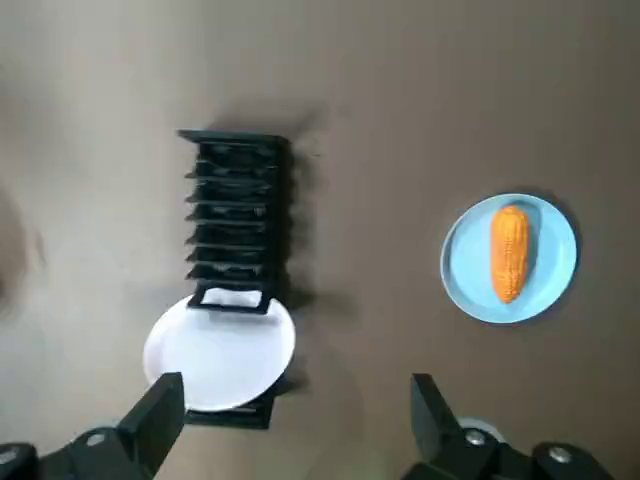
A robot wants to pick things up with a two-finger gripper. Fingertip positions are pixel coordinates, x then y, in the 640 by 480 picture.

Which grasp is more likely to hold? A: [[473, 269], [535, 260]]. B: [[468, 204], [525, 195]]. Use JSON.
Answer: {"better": "A", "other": "slips"}

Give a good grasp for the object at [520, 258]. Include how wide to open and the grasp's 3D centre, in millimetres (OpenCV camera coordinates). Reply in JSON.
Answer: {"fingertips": [[476, 249], [532, 245]], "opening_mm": 78, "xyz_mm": [254, 8, 534]}

